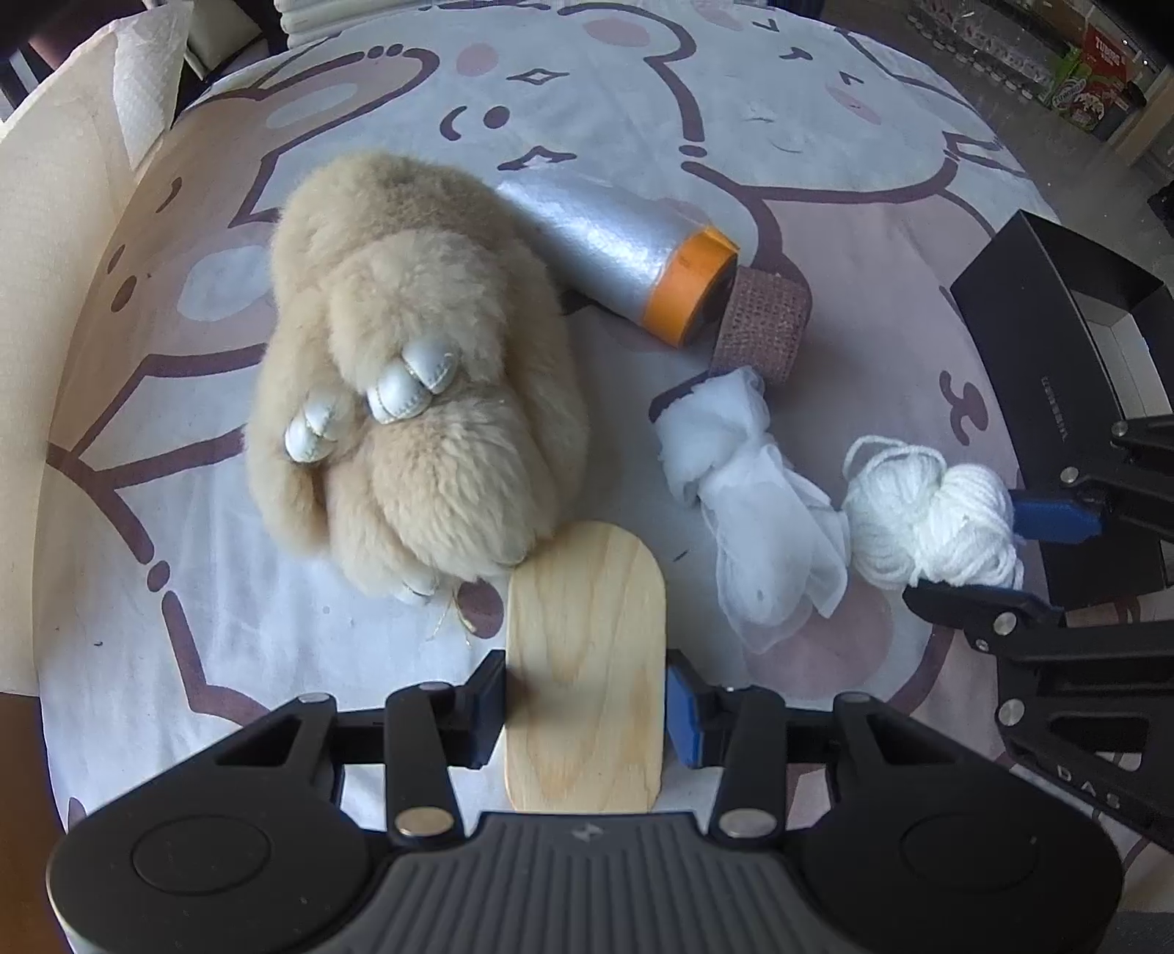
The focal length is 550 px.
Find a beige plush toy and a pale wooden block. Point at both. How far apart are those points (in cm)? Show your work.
Beige plush toy: pixel (410, 366), depth ≈ 12.3 cm
Pale wooden block: pixel (584, 668), depth ≈ 14.0 cm
Gap across the image ≈ 8.6 cm
Depth gap = 14.0 - 12.3 = 1.7 cm
Total distance = √(gap across the image² + depth gap²) = √(8.6² + 1.7²) = 8.8 cm
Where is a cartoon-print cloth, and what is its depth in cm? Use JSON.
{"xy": [219, 623], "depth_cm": 17.3}
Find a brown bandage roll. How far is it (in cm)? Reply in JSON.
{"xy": [763, 323], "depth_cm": 16.2}
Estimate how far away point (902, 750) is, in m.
0.077
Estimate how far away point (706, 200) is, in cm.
22.3
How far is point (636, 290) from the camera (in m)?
0.175
